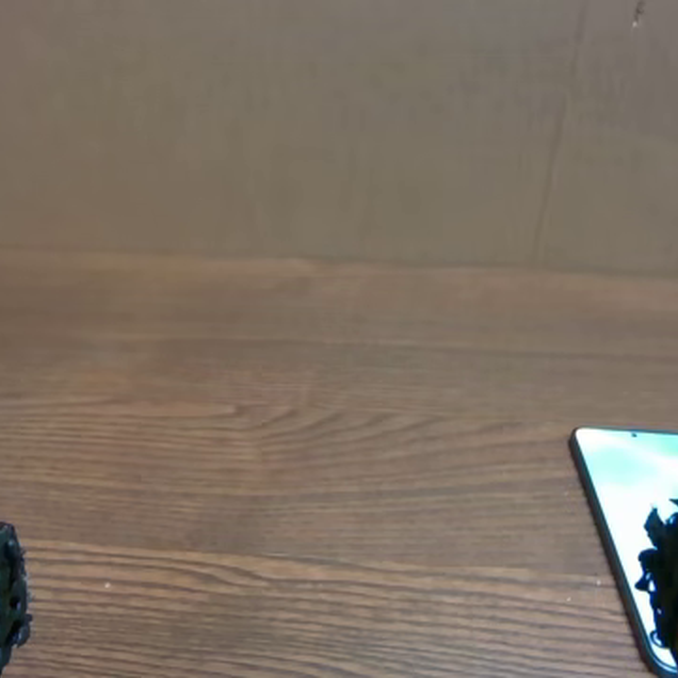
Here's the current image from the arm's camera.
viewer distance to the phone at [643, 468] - 347 mm
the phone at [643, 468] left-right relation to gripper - right
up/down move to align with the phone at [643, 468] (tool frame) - 146 mm down
